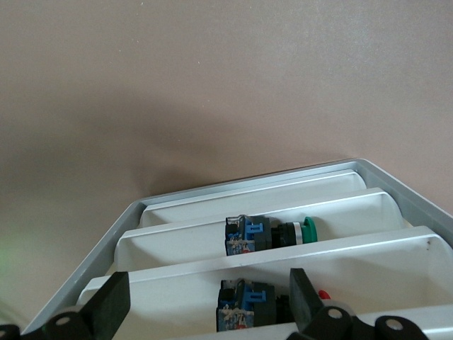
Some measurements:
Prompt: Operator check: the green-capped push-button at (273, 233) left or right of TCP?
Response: Looks like right.

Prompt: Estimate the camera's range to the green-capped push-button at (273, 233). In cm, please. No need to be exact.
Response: Around 23 cm.

